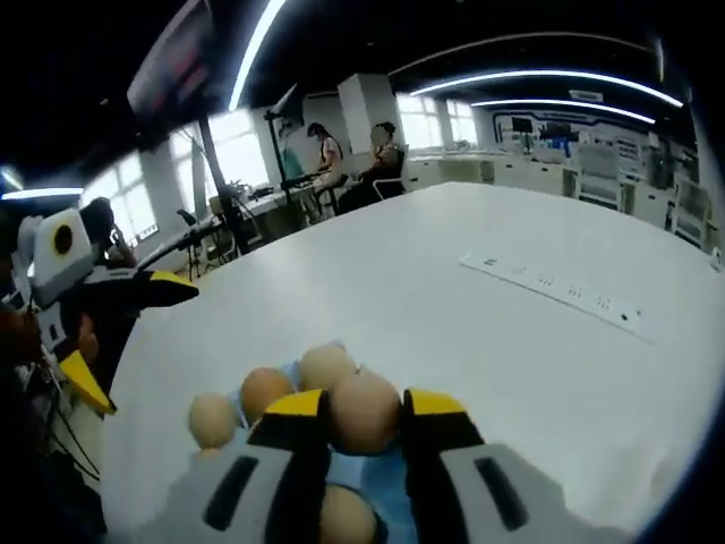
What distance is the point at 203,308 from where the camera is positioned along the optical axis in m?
0.337

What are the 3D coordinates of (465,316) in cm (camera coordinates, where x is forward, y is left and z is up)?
(21.6, -9.7, -3.5)

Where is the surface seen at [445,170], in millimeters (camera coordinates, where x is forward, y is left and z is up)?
(2677, -1018, 1399)

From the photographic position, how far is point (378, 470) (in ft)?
0.284

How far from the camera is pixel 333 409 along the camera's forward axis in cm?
10.3

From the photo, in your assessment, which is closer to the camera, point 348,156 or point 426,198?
point 426,198

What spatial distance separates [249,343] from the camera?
0.239 meters

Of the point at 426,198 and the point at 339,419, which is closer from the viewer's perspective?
the point at 339,419

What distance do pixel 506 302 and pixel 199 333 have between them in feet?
1.280

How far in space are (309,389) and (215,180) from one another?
2.438 feet

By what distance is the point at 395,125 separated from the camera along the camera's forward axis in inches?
142.75

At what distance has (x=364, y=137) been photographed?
3.557 m

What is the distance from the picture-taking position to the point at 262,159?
3542mm

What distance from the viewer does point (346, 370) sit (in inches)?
5.20

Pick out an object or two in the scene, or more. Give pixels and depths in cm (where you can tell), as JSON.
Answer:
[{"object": "flat white strip", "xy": [561, 291], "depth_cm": 20.5}, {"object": "brown egg", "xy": [364, 414], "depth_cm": 9.8}, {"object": "blue egg tray", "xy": [392, 500]}]

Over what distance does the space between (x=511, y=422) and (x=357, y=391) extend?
0.107 meters

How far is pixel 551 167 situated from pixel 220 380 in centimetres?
248.5
